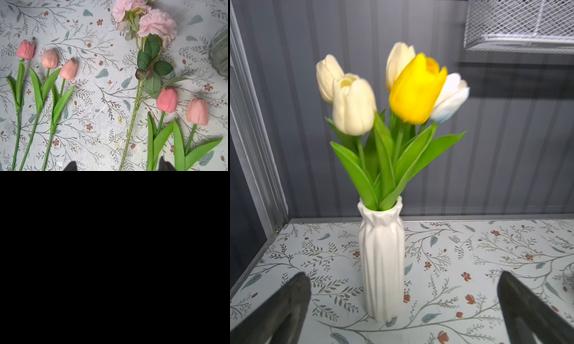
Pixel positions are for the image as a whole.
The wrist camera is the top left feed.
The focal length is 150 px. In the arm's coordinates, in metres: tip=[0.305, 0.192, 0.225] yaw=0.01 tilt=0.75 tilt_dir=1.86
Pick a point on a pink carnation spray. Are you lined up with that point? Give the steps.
Pink carnation spray: at (145, 17)
Where the gripper would land if lowered vertically: (149, 141)
Offset right in the image ≈ 0.006 m (measured parallel to the ground, though from here the point appears left of the landing spot)
Offset up in the image ≈ 0.212 m
Image right, in the arm's axes = (cos(yaw), sin(yaw)) = (cos(0.01), sin(0.01)) = (1.000, 0.010)
Image up, in the arm's axes = (-sin(yaw), cos(yaw)) = (-0.010, 1.000)
Move = offset right * image right + offset up * image up = 0.006 * (1.000, 0.010) + 0.212 * (-0.010, 1.000) = (0.004, 0.212) m
New position = tip + move = (0.305, 0.192) + (0.004, 0.212) = (0.309, 0.404) m
Distance to move = sqrt(0.004^2 + 0.212^2) = 0.212 m
Lined up (within 0.02 m)? 0.212 >= 0.02, so no
